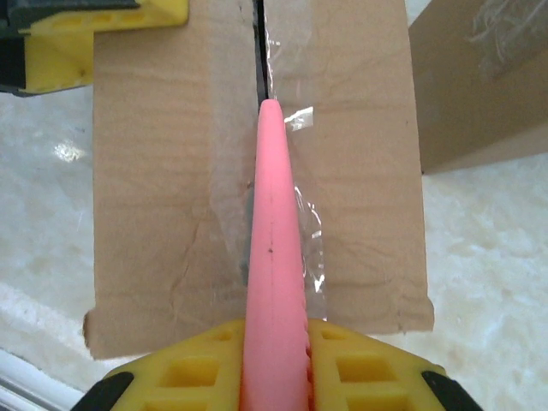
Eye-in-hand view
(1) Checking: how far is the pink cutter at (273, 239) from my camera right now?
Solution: approximately 8.5cm
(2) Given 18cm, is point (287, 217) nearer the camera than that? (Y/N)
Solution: Y
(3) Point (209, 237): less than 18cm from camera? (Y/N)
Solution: Y
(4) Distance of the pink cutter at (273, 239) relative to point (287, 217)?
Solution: approximately 0.9cm
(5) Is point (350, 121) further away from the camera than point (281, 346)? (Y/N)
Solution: Y
